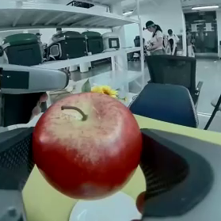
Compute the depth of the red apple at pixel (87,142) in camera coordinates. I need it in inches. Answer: 2.9 in
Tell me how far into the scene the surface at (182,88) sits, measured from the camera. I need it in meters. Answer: 0.741 m
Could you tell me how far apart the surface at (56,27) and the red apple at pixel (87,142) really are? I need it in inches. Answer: 61.5 in
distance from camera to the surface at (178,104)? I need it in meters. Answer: 0.734 m
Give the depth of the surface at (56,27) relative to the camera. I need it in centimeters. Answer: 109.8 cm
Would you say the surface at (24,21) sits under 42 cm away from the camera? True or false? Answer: false
